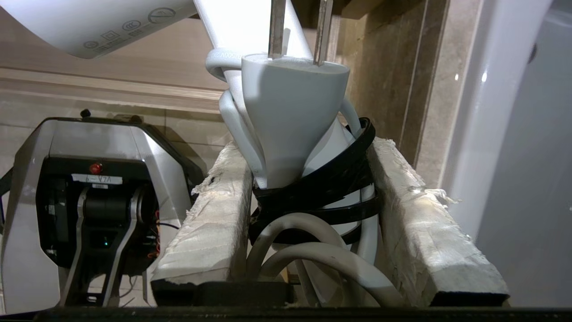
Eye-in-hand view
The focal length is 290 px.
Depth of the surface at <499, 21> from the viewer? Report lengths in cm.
42.3 cm
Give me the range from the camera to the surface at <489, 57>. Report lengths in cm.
43.4 cm
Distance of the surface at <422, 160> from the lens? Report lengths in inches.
18.7 in
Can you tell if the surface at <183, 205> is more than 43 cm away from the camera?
yes
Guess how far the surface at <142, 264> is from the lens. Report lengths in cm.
86.9 cm
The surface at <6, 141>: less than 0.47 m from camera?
no
